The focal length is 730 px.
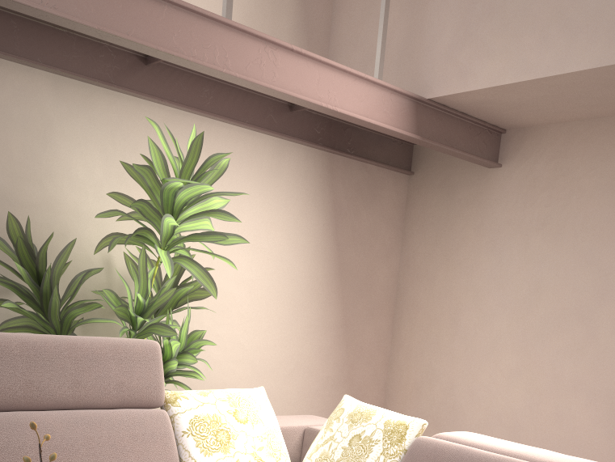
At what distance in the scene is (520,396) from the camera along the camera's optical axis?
406 cm

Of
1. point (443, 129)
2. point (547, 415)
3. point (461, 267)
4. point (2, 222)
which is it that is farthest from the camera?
point (461, 267)

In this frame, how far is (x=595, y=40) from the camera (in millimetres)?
3330

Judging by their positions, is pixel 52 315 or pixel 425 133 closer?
pixel 52 315

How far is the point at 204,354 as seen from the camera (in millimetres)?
3996

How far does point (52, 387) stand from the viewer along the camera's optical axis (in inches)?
99.3

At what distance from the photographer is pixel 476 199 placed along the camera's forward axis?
4545 millimetres

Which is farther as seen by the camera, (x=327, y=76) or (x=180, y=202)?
(x=327, y=76)

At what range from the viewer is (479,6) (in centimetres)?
386

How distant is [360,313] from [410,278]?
0.42 metres

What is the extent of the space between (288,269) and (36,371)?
2048 millimetres

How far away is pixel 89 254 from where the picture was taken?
362cm

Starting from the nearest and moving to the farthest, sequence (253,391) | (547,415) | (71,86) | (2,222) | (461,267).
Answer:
(253,391) < (2,222) < (71,86) < (547,415) < (461,267)

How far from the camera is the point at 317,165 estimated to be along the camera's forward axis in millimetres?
4520

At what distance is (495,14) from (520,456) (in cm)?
222

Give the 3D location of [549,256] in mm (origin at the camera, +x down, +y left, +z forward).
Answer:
(134, -1336, 4078)

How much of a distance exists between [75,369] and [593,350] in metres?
2.61

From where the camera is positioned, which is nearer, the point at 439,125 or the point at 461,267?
the point at 439,125

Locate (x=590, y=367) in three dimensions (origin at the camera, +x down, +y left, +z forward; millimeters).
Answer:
(695, -1495, 3759)

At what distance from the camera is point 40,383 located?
2501mm

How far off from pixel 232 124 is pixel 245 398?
5.54 feet

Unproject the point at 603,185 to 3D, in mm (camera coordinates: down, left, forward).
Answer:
(-232, -1534, 3911)

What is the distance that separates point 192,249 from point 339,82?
3.58 ft
